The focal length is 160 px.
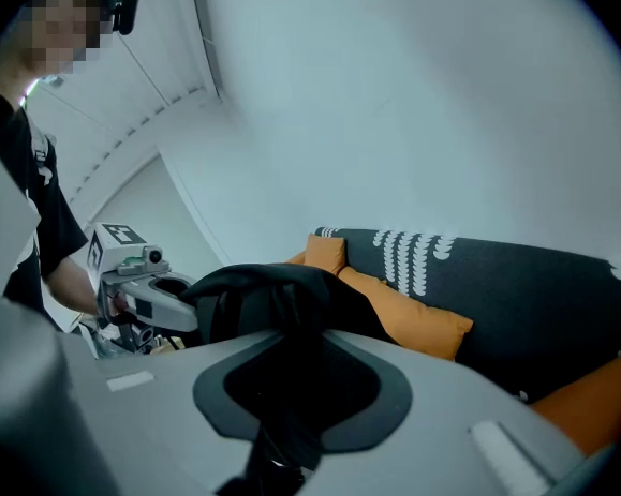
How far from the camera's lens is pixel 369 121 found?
40.3 cm

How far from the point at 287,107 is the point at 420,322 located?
1.095 meters

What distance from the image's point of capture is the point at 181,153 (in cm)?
162.9

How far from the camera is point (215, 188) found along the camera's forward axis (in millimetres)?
1817

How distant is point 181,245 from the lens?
1.866m

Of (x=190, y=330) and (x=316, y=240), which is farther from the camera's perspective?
(x=316, y=240)

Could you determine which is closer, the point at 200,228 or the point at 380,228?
the point at 380,228

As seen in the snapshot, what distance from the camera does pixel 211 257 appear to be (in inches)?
78.98

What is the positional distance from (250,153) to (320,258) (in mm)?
1704

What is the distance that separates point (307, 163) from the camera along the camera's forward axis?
890mm

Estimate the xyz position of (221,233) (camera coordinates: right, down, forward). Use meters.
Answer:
(-1.149, -0.199, 1.936)

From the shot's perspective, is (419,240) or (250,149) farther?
(250,149)

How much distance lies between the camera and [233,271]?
0.409 feet

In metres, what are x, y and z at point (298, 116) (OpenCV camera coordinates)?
(-0.055, -0.656, 0.680)

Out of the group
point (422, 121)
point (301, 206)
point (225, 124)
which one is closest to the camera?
point (422, 121)

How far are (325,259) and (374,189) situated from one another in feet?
1.753

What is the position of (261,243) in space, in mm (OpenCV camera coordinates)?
(-644, -58, 2062)

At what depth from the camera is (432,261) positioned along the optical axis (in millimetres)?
385

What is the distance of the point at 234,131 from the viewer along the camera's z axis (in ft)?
5.701

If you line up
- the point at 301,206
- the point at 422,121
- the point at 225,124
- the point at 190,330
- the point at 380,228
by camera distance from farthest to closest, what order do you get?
the point at 225,124 > the point at 301,206 > the point at 380,228 > the point at 422,121 > the point at 190,330

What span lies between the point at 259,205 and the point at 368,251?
5.453 feet

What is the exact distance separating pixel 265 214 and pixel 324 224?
3.582ft

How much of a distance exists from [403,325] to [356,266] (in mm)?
421
